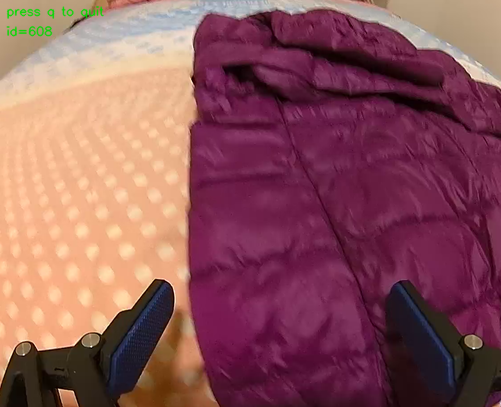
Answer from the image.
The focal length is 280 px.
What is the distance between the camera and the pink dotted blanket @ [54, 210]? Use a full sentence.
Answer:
From the viewpoint of this photo, the pink dotted blanket @ [54, 210] is 0.174m away.
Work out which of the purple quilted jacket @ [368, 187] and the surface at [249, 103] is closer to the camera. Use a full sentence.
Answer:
In the depth comparison of the purple quilted jacket @ [368, 187] and the surface at [249, 103], the closer one is the purple quilted jacket @ [368, 187].
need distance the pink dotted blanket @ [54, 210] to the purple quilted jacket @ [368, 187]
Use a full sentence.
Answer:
The 3D distance between the pink dotted blanket @ [54, 210] and the purple quilted jacket @ [368, 187] comes to 0.231m.
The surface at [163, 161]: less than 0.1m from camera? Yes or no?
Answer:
No
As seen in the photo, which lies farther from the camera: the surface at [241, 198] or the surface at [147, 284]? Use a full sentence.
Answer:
When the surface at [241, 198] and the surface at [147, 284] are compared by camera distance, the farther is the surface at [241, 198].
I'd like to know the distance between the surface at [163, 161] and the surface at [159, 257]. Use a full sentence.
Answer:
Measured point to point, the surface at [163, 161] and the surface at [159, 257] are 0.084m apart.
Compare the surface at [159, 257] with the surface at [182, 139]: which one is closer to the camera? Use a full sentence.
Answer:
Between the surface at [159, 257] and the surface at [182, 139], the one more in the foreground is the surface at [159, 257].
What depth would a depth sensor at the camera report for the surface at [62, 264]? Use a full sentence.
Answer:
From the viewpoint of this photo, the surface at [62, 264] is 0.145m away.
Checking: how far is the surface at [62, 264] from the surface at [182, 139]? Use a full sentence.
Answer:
The segment joining the surface at [62, 264] and the surface at [182, 139] has a length of 0.141m.
